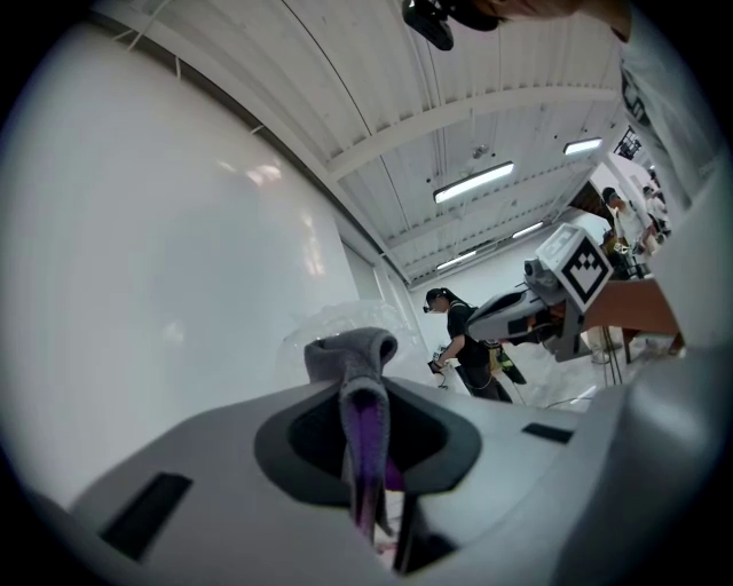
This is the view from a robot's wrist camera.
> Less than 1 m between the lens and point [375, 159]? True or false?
False.
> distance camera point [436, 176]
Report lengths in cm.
196.1 cm, roughly.
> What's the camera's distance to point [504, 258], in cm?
Somewhere near 418.6 cm.
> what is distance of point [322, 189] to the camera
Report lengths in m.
It's about 1.603 m away.
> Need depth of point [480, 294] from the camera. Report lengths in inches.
The camera is 172.7 in from point [480, 294].
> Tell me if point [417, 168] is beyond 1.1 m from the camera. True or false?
True.
